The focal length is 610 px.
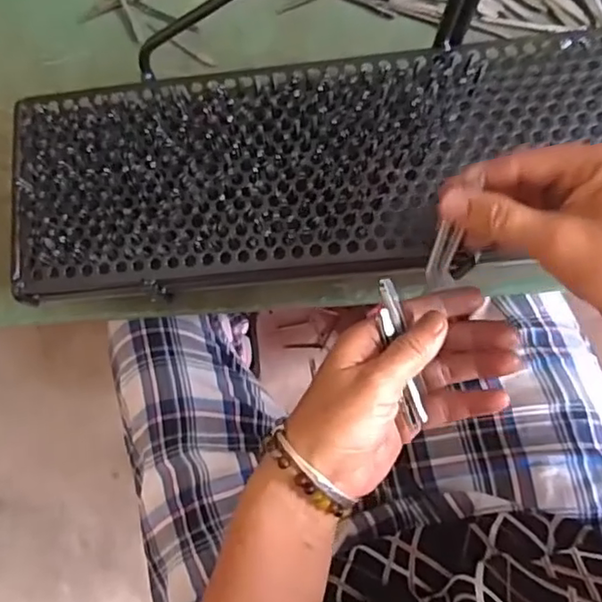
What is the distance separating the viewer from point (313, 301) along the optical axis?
1.505 feet

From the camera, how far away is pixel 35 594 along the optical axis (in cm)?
107.8

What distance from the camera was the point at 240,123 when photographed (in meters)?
0.397

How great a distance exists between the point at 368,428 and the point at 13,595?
40.96 inches

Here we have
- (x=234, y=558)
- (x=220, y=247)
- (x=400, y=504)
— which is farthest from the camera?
(x=400, y=504)

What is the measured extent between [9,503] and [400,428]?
3.162ft

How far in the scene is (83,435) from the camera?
1075 mm

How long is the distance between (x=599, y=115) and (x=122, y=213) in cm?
31.7

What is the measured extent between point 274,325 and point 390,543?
2.238ft

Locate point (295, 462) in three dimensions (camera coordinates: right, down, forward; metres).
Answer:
(-0.004, 0.081, 0.312)

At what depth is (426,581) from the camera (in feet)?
1.286

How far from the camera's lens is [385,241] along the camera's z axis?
1.280 feet

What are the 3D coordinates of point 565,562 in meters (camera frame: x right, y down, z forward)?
(0.151, 0.149, 0.367)

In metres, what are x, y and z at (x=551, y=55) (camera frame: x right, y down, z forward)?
(0.164, -0.162, 0.401)

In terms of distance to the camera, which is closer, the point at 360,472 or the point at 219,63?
the point at 360,472

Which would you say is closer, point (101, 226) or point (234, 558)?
point (234, 558)

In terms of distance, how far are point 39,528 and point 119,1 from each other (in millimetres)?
932

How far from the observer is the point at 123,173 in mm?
398

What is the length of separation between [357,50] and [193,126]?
173 mm

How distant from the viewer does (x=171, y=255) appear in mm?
394

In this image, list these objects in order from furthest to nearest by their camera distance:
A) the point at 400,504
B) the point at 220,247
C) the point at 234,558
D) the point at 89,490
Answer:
the point at 89,490, the point at 400,504, the point at 220,247, the point at 234,558

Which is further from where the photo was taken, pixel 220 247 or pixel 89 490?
pixel 89 490

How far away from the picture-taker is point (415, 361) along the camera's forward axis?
0.330m
